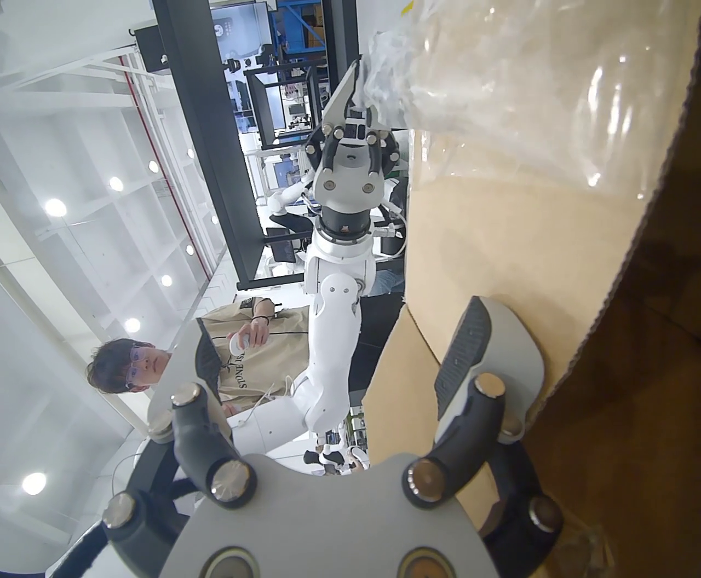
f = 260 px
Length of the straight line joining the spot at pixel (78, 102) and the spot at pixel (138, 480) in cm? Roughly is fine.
493
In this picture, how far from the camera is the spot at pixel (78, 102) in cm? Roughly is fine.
292
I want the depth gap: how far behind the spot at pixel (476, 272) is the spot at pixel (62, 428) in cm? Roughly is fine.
259
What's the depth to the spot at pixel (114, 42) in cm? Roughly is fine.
237
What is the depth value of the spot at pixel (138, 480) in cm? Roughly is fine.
6
